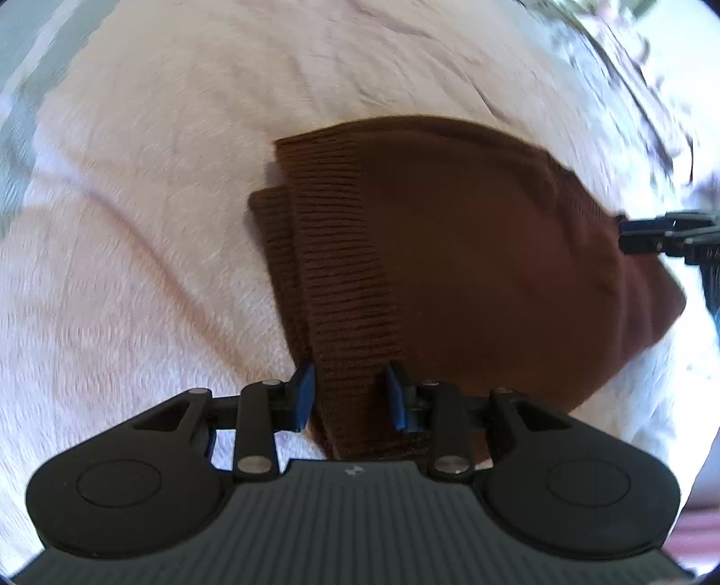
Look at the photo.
Input: What's the camera's distance to point (506, 104)?
Output: 35.6 cm
Input: Is point (384, 273) more than 8 cm from where the picture was taken? True or false?
Output: true
Input: What's the 3D distance point (184, 524) to point (186, 189)?
Output: 18.6 cm
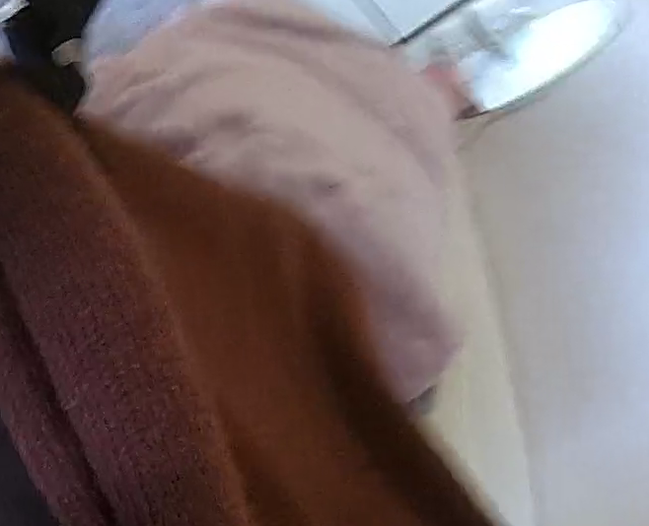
Input: What's the camera's distance to point (567, 293)?
Output: 76.0 cm
Input: Is point (407, 26) more than 300 cm from where the picture was taken? True or false?
Output: false
Input: What's the 3D distance point (603, 314) to point (536, 352)?
Output: 8.0 cm
